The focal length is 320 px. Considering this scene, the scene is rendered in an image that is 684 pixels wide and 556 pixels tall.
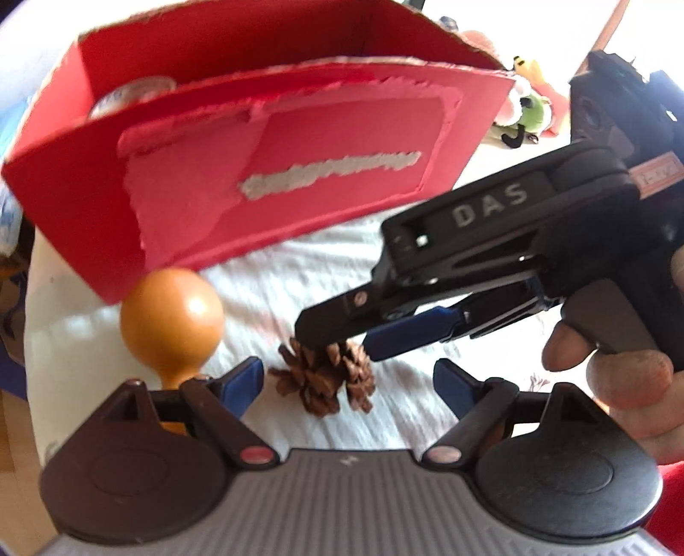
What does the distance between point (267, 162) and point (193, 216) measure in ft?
0.159

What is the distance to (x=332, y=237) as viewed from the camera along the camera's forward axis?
22.1 cm

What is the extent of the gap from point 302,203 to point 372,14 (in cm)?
21.7

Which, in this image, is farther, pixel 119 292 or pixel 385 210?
pixel 385 210

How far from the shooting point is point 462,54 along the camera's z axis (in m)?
0.174

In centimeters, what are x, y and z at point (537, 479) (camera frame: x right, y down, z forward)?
(3.7, 3.9, 4.7)

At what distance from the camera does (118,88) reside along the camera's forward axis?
7.55 inches

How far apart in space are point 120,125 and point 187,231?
0.075 meters

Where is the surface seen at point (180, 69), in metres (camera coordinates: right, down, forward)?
(-0.164, -0.204, 0.218)

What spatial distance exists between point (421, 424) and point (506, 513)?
139 mm

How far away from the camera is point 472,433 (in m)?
0.067

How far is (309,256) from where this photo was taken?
0.691ft

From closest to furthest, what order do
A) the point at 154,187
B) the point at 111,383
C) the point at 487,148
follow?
1. the point at 154,187
2. the point at 111,383
3. the point at 487,148

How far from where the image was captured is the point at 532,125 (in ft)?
1.069

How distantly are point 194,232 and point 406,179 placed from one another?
15.2cm

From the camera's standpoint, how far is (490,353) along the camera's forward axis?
20.4 centimetres

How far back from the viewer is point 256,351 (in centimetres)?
17.6

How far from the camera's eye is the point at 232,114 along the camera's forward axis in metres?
0.117

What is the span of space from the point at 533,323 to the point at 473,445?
19.7cm

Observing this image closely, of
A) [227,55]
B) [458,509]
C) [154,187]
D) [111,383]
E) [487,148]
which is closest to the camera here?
[458,509]

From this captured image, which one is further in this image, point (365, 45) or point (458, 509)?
point (365, 45)

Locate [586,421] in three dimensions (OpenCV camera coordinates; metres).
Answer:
(0.065, 0.038, 0.064)
